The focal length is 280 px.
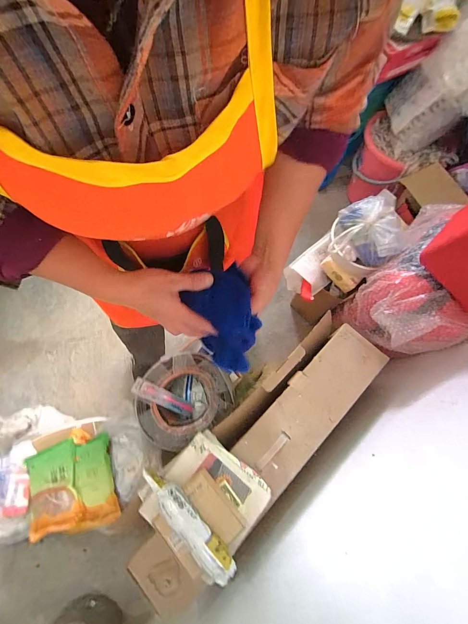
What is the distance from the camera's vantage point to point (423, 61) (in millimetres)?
942

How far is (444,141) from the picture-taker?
3.519 ft

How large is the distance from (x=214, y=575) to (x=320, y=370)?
1.631 ft

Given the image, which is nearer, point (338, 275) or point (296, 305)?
point (338, 275)

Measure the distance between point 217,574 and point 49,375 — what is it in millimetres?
917

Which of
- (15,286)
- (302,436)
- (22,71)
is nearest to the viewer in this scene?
(22,71)

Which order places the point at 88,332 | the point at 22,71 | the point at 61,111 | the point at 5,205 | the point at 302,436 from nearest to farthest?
1. the point at 22,71
2. the point at 61,111
3. the point at 5,205
4. the point at 302,436
5. the point at 88,332

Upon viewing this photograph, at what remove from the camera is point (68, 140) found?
0.551 feet

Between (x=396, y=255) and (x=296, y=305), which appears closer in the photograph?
(x=396, y=255)

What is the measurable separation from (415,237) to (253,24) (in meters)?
0.88

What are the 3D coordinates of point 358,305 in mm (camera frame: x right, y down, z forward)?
(364, -20, 817)

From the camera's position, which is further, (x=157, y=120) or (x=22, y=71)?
(x=157, y=120)

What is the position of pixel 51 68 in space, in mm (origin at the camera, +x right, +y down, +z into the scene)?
(-93, -123, 142)

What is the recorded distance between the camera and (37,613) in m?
0.85

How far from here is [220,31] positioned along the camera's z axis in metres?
0.16

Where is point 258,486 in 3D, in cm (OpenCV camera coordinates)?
(5.7, 40.4, 64.6)

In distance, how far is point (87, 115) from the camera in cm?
16.3

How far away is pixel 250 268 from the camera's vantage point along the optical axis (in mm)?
416

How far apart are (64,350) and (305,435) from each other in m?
0.97

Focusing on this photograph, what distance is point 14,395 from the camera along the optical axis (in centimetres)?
107.4

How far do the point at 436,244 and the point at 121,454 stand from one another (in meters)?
0.95

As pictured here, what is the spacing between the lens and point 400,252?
80.0cm

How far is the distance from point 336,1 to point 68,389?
4.058 feet
